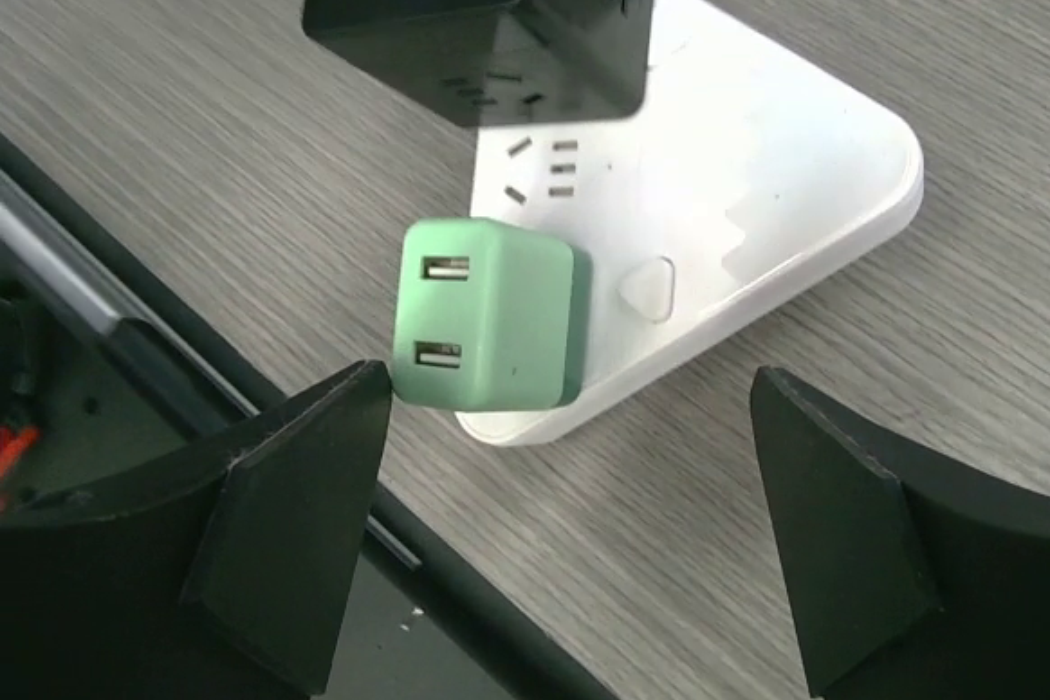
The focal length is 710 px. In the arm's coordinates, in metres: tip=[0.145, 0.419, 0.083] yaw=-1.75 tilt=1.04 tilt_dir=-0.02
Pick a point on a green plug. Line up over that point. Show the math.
Green plug: at (491, 329)
Going straight down, the gripper lands at: (600, 391)
Gap right in the image: about -0.013 m
Gap up in the image: about 0.011 m
Image right, in the arm's axes = (cos(yaw), sin(yaw)) = (cos(-1.75), sin(-1.75)) = (-0.178, -0.984)
Image up, in the arm's axes = (-sin(yaw), cos(yaw)) = (0.984, -0.178)
Move = gap right * image right + gap up * image up = -0.013 * (-0.178, -0.984) + 0.011 * (0.984, -0.178) = (0.013, 0.011) m
New position = tip + move = (0.145, 0.419) + (0.013, 0.011) = (0.158, 0.430) m
Length of the move = sqrt(0.013^2 + 0.011^2) = 0.017 m
Lined up before the move (within 0.02 m)? 0.017 < 0.02, so yes
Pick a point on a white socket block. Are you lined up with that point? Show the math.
White socket block: at (760, 175)
Going straight down, the gripper lands at: (600, 391)
Gap right in the image: about 0.042 m
Gap up in the image: about 0.050 m
Image right, in the arm's axes = (cos(yaw), sin(yaw)) = (cos(-1.75), sin(-1.75)) = (-0.178, -0.984)
Image up, in the arm's axes = (-sin(yaw), cos(yaw)) = (0.984, -0.178)
Move = gap right * image right + gap up * image up = 0.042 * (-0.178, -0.984) + 0.050 * (0.984, -0.178) = (0.042, -0.050) m
New position = tip + move = (0.145, 0.419) + (0.042, -0.050) = (0.187, 0.369) m
Length of the move = sqrt(0.042^2 + (-0.050)^2) = 0.065 m
Lined up (within 0.02 m)? 0.065 >= 0.02, so no
